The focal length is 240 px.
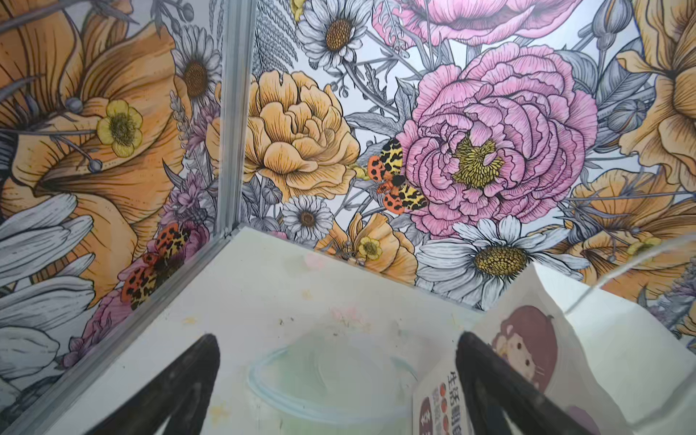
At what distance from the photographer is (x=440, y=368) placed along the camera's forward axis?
0.332 meters

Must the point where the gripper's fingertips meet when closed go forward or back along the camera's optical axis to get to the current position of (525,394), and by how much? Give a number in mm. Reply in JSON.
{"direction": "back", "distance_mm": 29}

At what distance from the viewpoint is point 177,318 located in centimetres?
38.3

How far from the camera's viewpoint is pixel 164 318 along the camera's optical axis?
378 millimetres

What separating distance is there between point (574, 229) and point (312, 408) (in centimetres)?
57.7

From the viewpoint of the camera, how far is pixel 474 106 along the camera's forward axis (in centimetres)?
43.8

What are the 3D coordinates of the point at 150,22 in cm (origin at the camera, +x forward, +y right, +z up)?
(29.7, -22.9, 21.4)

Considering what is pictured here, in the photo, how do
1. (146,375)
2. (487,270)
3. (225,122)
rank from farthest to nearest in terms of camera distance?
(487,270), (225,122), (146,375)

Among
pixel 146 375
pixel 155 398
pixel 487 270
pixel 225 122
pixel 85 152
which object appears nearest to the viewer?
pixel 155 398

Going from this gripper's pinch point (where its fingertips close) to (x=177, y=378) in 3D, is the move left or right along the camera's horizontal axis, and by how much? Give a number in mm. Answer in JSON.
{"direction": "left", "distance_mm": 48}

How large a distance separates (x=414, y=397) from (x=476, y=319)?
275 millimetres

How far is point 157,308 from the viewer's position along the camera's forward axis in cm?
39.8

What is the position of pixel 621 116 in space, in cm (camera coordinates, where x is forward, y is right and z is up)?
(40.5, 47.0, 14.5)

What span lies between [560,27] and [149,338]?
0.752m

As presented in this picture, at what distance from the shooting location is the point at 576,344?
0.569 ft

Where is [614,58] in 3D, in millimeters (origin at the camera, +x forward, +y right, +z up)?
(379, 428, 219)

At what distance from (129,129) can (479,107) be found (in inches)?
21.23

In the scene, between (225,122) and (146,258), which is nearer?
(146,258)

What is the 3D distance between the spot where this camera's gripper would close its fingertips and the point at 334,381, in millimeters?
336

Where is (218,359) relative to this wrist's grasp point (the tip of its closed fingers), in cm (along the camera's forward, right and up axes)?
(0.4, -4.8, -0.5)

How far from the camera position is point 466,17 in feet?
1.281

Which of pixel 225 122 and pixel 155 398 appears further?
pixel 225 122

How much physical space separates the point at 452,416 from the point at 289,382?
21.6 centimetres

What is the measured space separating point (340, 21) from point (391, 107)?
0.161 meters

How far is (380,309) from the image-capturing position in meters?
0.507

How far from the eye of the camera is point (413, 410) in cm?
36.2

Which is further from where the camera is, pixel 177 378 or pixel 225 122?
pixel 225 122
